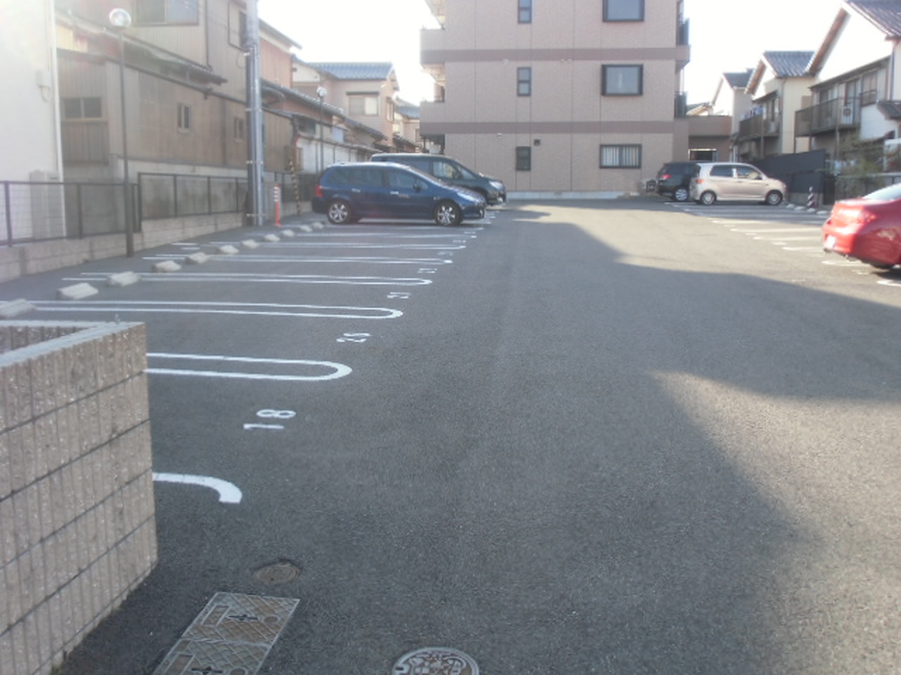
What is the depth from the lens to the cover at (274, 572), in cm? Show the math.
Edge pixels: (255, 579), (299, 566)
Physical span across the line of sight: about 18.6 cm
Apparent span = sqrt((299 - 255)^2 + (579 - 566)^2) = 46 px
Focal length: about 860 px
Distance from the camera = focal length * physical span / apparent span = 860 * 18.6 / 46 = 347.7 cm
